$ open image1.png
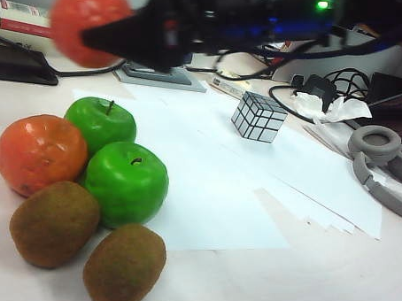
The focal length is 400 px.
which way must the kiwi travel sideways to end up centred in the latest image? right
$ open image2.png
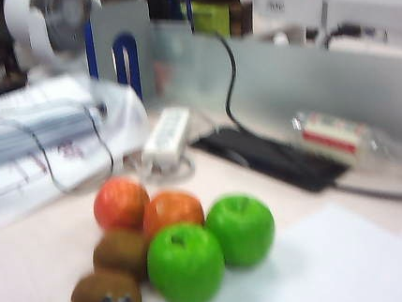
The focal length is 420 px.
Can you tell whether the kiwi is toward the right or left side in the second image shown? left
